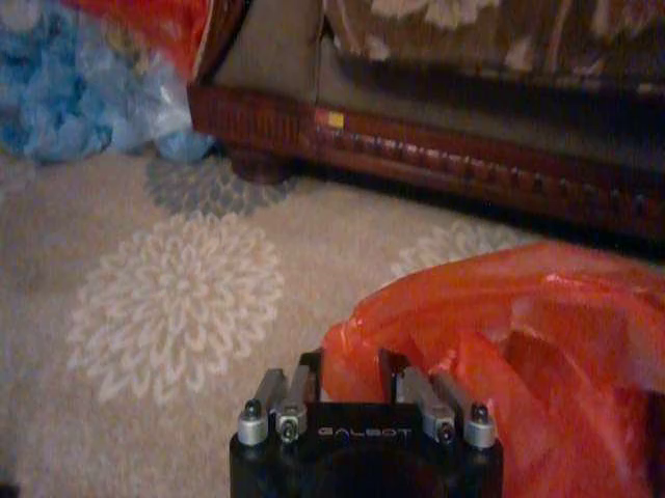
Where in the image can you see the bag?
(499, 354)

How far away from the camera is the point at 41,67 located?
0.718 meters

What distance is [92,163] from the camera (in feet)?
2.507

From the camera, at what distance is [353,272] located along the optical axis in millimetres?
609

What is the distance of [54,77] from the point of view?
2.387 ft

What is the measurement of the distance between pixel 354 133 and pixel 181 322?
385mm

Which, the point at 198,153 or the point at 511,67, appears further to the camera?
the point at 198,153

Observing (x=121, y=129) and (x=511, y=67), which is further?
(x=121, y=129)

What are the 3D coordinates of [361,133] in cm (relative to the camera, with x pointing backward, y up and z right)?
(-63.1, 16.7, 4.3)

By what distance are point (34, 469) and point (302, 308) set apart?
34.3 cm

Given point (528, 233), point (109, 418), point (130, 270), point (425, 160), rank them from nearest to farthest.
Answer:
point (109, 418)
point (130, 270)
point (425, 160)
point (528, 233)

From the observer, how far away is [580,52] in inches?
16.91

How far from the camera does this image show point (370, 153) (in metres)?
0.643

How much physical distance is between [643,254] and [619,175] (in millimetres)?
231

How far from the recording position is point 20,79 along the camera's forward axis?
2.329ft

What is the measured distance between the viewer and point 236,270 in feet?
1.923

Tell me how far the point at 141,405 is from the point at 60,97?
632mm

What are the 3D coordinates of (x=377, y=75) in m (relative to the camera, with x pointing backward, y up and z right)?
(-0.586, 0.231, 0.069)
